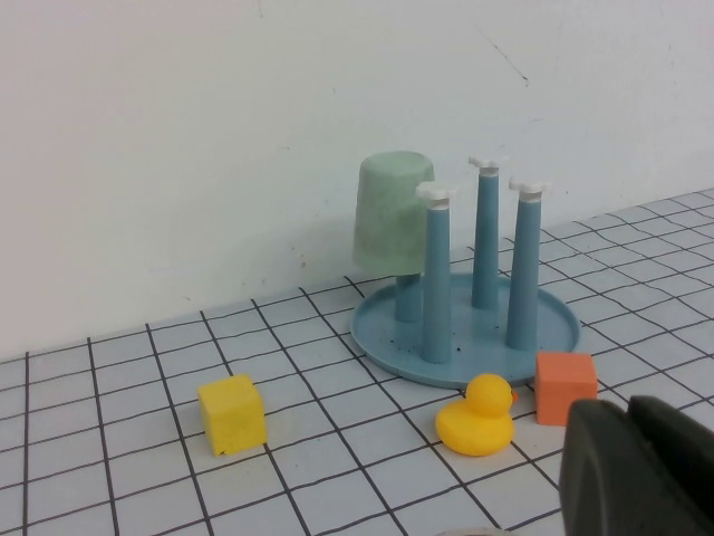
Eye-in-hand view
what depth is the cup at (x=391, y=223) at
I need it in inches.
=> 21.2
Determine whether the stand at (x=558, y=326) or pixel (x=100, y=500) is closer to the camera.
=> pixel (x=100, y=500)
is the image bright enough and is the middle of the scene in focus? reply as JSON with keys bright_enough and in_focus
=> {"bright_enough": true, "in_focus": true}
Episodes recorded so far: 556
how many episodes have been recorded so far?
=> 556 episodes have been recorded so far.
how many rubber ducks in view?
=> just one
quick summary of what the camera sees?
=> A white surface with a dark grid holds a blue rack with a pale green cup on it, a yellow duck, and a yellow and an orange block, with part of a dark gripper at the lower right.
